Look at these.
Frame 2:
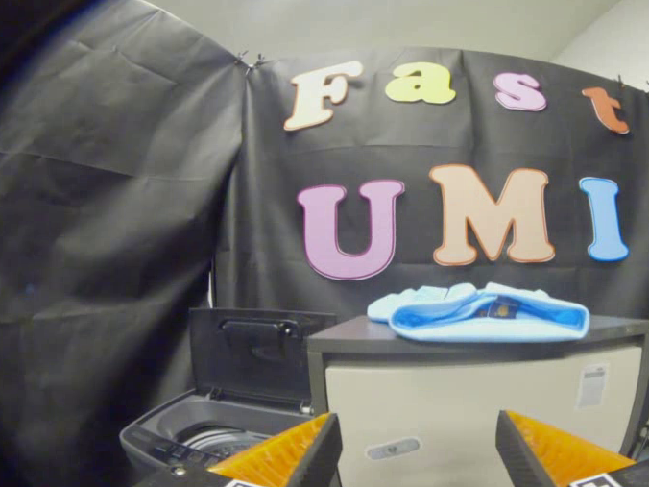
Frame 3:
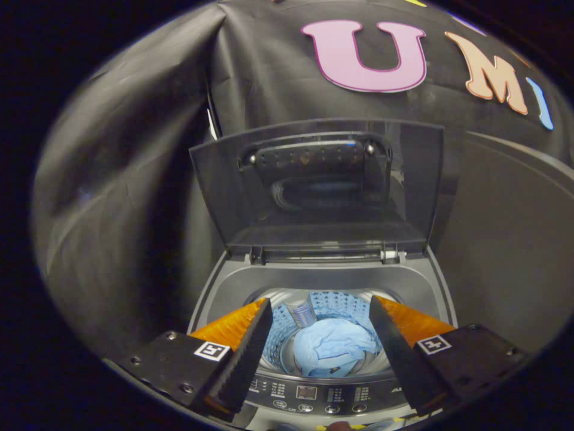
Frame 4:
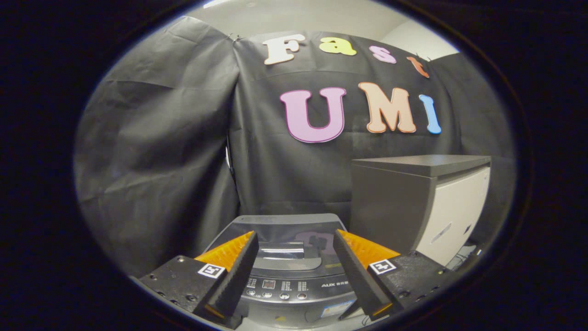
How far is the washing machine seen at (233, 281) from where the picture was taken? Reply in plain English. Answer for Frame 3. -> The camera is 316 mm from the washing machine seen at (233, 281).
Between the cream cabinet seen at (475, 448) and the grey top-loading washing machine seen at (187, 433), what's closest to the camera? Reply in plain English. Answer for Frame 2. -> Looks like the cream cabinet.
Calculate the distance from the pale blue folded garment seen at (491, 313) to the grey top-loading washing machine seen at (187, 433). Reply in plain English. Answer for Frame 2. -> That's roughly 664 mm.
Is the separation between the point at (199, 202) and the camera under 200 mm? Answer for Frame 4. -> No
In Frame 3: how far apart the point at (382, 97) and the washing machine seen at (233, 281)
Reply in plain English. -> Best guess: 551 mm.
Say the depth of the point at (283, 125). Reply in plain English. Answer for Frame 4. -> Approximately 533 mm.
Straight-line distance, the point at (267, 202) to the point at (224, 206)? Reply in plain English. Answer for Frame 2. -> Approximately 137 mm.
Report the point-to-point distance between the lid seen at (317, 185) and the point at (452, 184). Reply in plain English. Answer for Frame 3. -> Close to 463 mm.
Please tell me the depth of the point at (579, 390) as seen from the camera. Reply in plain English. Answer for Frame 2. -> Somewhere near 211 mm.
